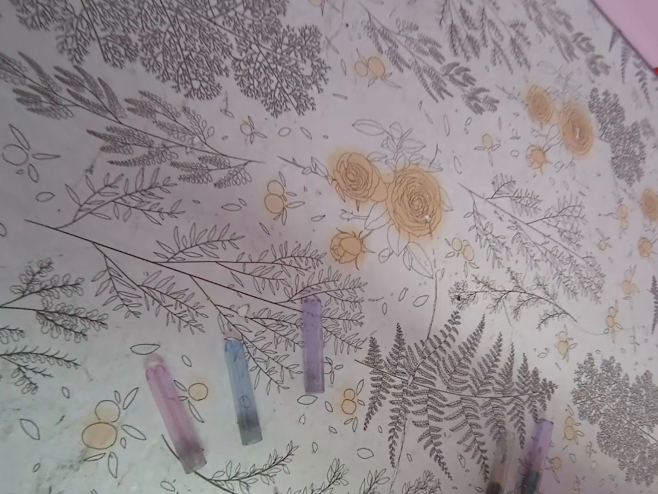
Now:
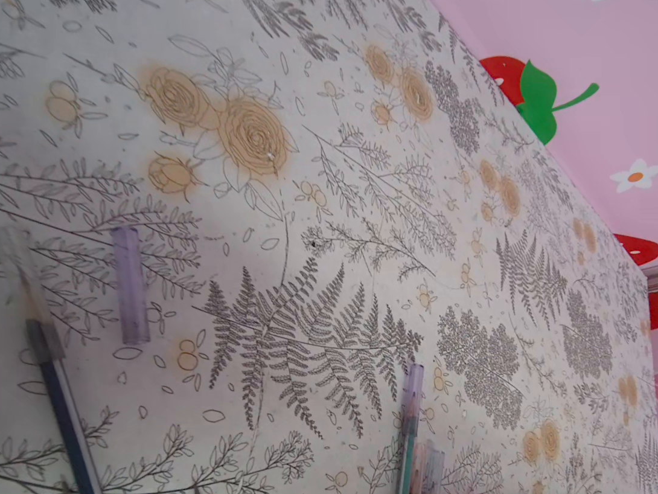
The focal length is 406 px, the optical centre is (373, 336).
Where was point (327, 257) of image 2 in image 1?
[470, 309]
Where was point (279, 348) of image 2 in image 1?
[421, 395]
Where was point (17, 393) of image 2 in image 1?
[237, 429]
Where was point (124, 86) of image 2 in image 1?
[317, 174]
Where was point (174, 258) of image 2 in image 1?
[345, 319]
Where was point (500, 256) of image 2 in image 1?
[654, 296]
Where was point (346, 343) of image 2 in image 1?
[480, 391]
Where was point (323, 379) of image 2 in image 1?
[456, 425]
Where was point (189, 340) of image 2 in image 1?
[351, 389]
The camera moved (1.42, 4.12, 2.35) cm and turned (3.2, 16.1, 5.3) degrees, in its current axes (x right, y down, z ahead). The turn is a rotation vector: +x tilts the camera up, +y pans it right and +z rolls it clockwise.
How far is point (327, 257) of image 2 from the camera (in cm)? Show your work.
Same point in image 1: (470, 309)
Lens distortion: small
Without the rotation = (470, 309) rotated by (-3.2, -16.1, -5.3) degrees = (352, 329)
Shift in y = 329 - 257 = 72 px
Pixels from centre = 329 - 336 = -7 px
Depth = (focal length * move down - pixels from centre * move ahead) / shift = (406 * 4.12 - (-7) * 2.35) / 72 = (1672.72 - (-16.45)) / 72 = 1689.17 / 72 = 23.5 cm
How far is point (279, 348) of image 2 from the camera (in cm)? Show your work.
Same point in image 1: (421, 395)
Lens distortion: small
Without the rotation = (421, 395) rotated by (-3.2, -16.1, -5.3) degrees = (313, 419)
Shift in y = 419 - 348 = 71 px
Pixels from centre = 419 - 336 = 83 px
Depth = (focal length * move down - pixels from centre * move ahead) / shift = (406 * 4.12 - 83 * 2.35) / 71 = (1672.72 - 195.05) / 71 = 1477.67 / 71 = 20.8 cm
